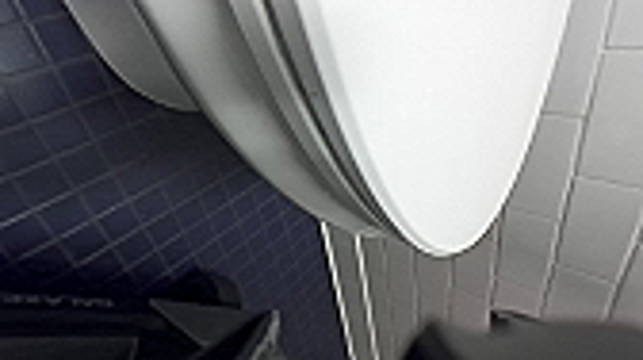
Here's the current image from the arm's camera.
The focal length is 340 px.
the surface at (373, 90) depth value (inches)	5.7
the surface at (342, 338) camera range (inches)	45.9
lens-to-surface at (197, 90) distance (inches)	6.9
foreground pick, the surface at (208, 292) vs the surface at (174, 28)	surface at (174, 28)
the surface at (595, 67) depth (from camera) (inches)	15.0
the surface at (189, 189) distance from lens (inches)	24.6
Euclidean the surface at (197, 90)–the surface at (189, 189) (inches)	18.9
